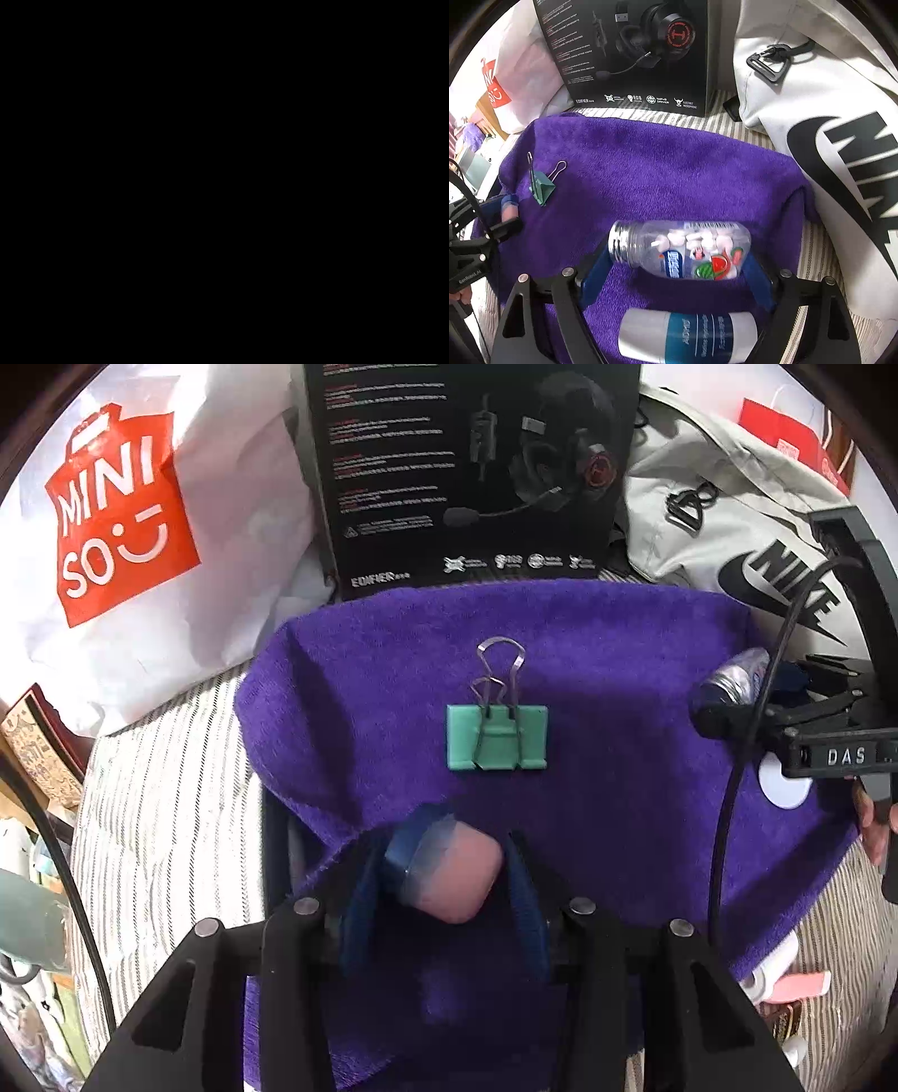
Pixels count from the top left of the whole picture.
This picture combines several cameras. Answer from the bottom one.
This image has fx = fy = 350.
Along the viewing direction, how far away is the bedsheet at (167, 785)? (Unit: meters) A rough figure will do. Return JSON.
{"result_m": 0.15}
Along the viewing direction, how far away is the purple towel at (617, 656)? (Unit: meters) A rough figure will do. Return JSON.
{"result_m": 0.18}
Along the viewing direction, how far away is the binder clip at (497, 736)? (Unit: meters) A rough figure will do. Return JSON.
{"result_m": 0.14}
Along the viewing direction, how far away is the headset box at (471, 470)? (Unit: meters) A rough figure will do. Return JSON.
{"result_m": 0.16}
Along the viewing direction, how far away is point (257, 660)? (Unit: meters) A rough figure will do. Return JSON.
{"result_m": 0.14}
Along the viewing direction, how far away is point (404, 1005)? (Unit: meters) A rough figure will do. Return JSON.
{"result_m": 0.10}
